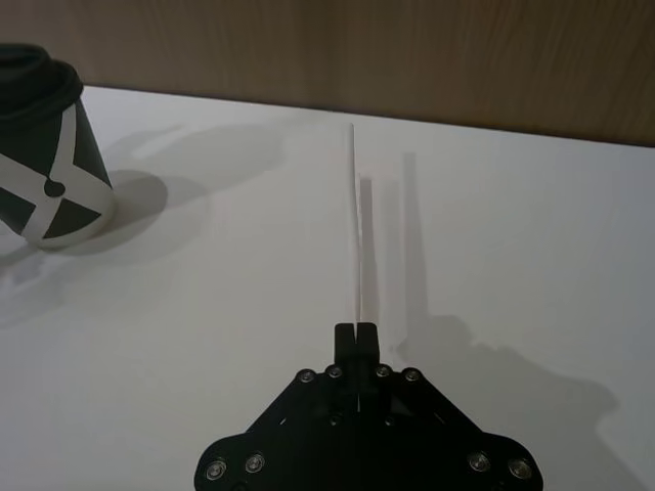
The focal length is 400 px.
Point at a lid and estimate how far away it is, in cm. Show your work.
Position in the image: (39, 86)
Opposite edges: (40, 47), (40, 120)
Span in the image = 120 - 47 = 73 px
Real span ≈ 3.8 cm
Depth = focal length × real span / span in the image = 400 × 3.8 / 73 = 20.8 cm
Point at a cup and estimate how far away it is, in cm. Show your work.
Position in the image: (57, 199)
Opposite edges: (57, 61), (57, 247)
Span in the image = 247 - 61 = 186 px
Real span ≈ 10.8 cm
Depth = focal length × real span / span in the image = 400 × 10.8 / 186 = 23.2 cm
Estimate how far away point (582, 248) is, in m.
0.244
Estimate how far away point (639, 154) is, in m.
0.303
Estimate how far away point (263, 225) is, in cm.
25.6
